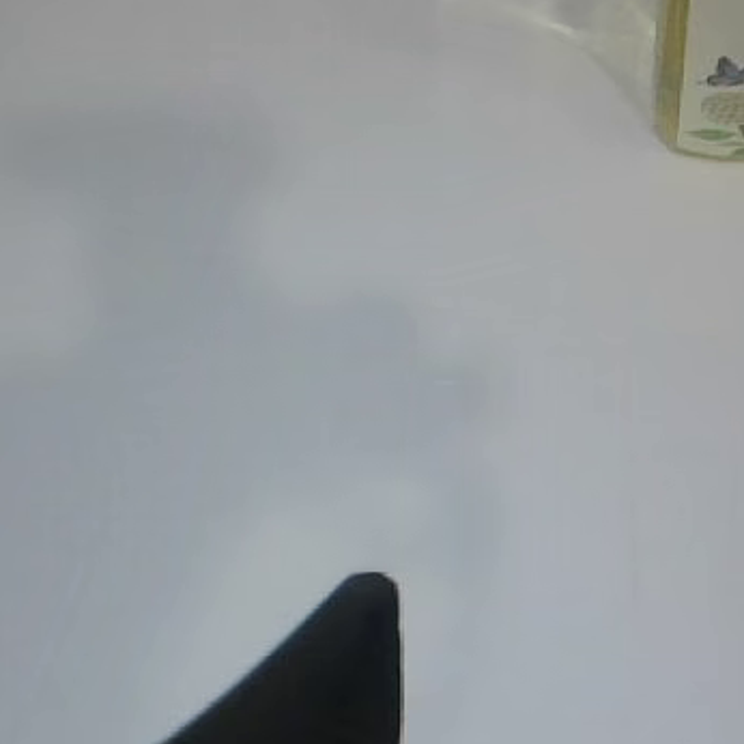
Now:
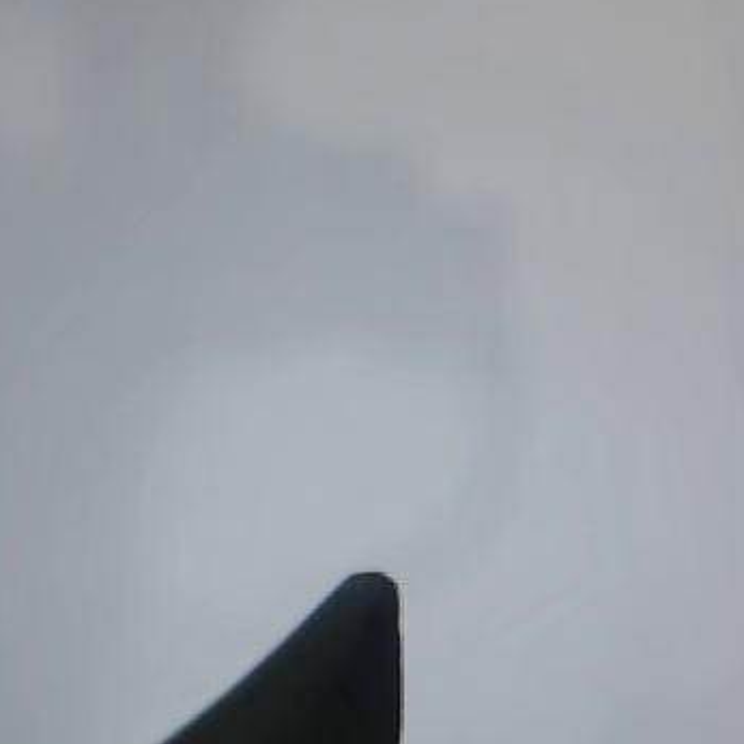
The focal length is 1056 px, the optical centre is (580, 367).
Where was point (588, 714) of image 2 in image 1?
out of view
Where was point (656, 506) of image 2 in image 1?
[651, 742]
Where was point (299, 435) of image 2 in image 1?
hidden
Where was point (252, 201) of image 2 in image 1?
[265, 442]
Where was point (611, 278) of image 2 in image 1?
[604, 513]
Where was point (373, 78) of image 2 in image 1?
[382, 328]
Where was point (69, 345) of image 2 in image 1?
[81, 583]
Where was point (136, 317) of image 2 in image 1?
[148, 555]
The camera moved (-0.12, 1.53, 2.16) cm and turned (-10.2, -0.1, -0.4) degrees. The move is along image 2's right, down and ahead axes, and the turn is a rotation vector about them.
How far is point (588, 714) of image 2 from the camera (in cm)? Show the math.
In image 1: out of view, so can't triangulate
Depth by eye ≈ 36.5 cm
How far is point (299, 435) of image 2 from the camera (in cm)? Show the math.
In image 1: hidden, so can't triangulate
Depth by eye ≈ 37.2 cm
